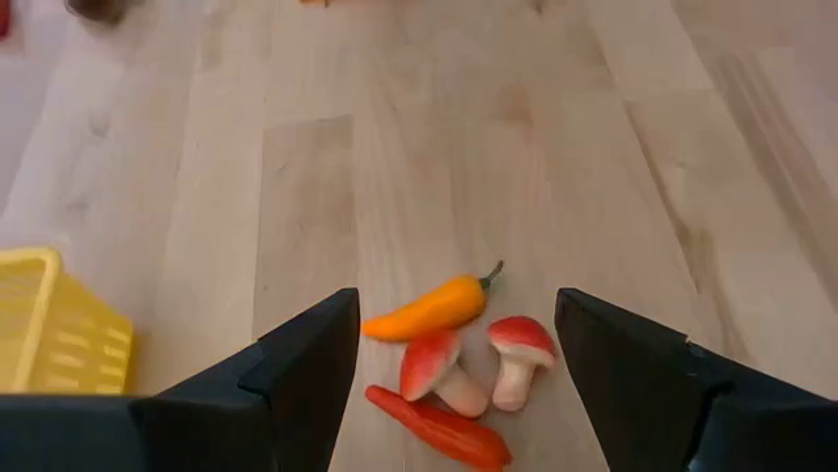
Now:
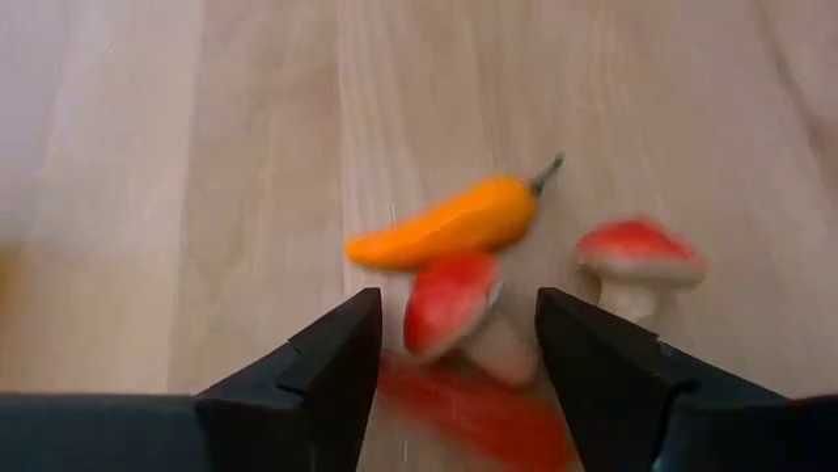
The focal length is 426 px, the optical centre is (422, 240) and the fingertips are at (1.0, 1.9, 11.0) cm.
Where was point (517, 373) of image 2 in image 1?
[472, 407]
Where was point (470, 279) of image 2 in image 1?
[439, 348]
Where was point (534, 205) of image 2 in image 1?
[485, 294]
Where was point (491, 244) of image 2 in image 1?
[454, 323]
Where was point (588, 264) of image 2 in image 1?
[492, 344]
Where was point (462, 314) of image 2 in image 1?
[433, 370]
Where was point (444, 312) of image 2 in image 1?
[422, 369]
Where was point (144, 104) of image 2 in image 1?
[224, 229]
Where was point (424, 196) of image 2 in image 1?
[414, 288]
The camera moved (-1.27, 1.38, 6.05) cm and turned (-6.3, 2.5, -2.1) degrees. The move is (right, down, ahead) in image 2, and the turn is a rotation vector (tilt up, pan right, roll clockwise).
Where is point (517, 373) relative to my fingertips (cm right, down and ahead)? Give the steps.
Same point in image 1: (472, 407)
Lens distortion: small
With the camera's turn undone = (472, 407) rotated by (6.3, -2.5, 2.1) degrees = (447, 356)
Parallax in x = 447 - 517 = -70 px
Pixels from centre = 447 - 422 = 25 px
Depth = (focal length * move right - pixels from centre * move ahead) / parallax = (426 * (-1.27) - 25 * 6.05) / (-70) = (-541.02 - 151.25) / (-70) = -692.27 / (-70) = 9.9 cm
Right of the camera = (x - centre x) * depth / focal length = (517 - 422) * 9.9 / 426 = 2.2 cm
Down from the camera = (y - centre y) * depth / focal length = (373 - 240) * 9.9 / 426 = 3.1 cm
From the fingertips = (right, down, depth) - fingertips = (2.2, 3.1, 9.9) - (1.0, 1.9, 11.0) = (1.2, 1.2, -1.1) cm
Between the fingers? yes
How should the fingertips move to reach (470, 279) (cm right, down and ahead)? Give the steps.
Same point in image 1: (439, 348)
Lens distortion: small
With the camera's turn undone = (439, 348) rotated by (6.3, -2.5, 2.1) degrees = (417, 299)
Parallax in x = 417 - 470 = -53 px
Pixels from centre = 417 - 422 = -5 px
Depth = (focal length * move right - pixels from centre * move ahead) / parallax = (426 * (-1.27) - (-5) * 6.05) / (-53) = (-541.02 - (-30.25)) / (-53) = -510.77 / (-53) = 9.6 cm
Right of the camera = (x - centre x) * depth / focal length = (470 - 422) * 9.6 / 426 = 1.1 cm
Down from the camera = (y - centre y) * depth / focal length = (279 - 240) * 9.6 / 426 = 0.9 cm
From the fingertips = (right, down, depth) - fingertips = (1.1, 0.9, 9.6) - (1.0, 1.9, 11.0) = (0.1, -1.0, -1.4) cm
Between the fingers? maybe
